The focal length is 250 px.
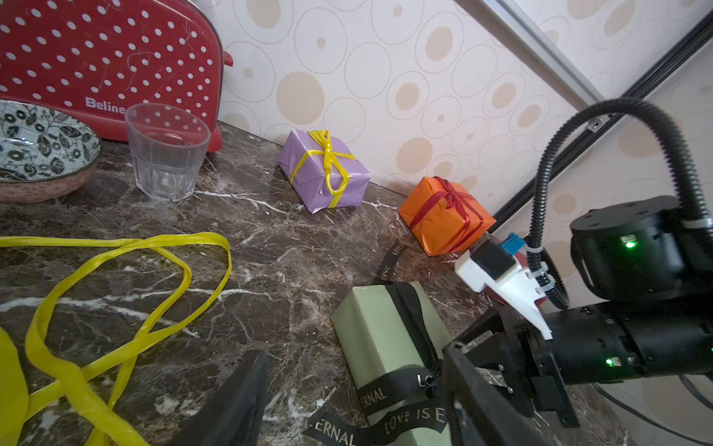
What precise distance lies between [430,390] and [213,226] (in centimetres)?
32.5

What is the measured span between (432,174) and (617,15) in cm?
48.8

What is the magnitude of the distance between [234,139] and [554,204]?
0.912 meters

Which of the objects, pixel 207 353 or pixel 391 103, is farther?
pixel 391 103

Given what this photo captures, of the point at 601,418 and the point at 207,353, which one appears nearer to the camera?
the point at 207,353

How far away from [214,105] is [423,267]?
1.535 ft

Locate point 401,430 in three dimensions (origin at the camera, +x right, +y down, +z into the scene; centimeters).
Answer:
(4.5, 18.0, 23.1)

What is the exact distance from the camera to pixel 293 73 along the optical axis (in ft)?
1.724

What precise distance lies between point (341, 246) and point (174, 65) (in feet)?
1.106

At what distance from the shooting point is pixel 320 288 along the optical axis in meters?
0.364

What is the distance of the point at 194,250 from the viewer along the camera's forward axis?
30.7cm

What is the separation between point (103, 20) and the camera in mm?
270

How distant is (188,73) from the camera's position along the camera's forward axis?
0.337 metres

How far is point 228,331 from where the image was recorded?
267mm

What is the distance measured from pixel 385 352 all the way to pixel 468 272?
11.8 centimetres

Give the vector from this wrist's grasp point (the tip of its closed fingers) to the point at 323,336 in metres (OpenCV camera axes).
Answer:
(-0.038, 0.084, 0.221)

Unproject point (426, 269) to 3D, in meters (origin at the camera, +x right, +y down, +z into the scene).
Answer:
(0.156, 0.093, 0.531)

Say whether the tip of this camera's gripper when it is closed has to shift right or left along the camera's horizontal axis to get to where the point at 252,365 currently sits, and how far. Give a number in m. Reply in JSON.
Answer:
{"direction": "left", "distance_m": 0.035}

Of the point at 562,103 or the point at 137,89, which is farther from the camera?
the point at 562,103

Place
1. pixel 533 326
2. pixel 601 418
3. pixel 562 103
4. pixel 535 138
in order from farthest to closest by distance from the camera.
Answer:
pixel 535 138 → pixel 562 103 → pixel 601 418 → pixel 533 326

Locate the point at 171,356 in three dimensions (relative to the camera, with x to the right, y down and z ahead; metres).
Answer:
(-0.167, 0.116, 0.229)

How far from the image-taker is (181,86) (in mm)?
342

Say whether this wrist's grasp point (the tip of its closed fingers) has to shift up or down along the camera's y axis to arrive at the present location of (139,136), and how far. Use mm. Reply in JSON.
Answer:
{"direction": "up", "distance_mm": 138}

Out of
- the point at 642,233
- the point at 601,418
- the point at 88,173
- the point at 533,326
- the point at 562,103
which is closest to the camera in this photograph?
the point at 642,233

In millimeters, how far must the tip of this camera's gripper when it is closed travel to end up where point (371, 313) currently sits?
206

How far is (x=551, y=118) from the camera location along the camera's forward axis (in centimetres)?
68.5

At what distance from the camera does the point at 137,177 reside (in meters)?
0.313
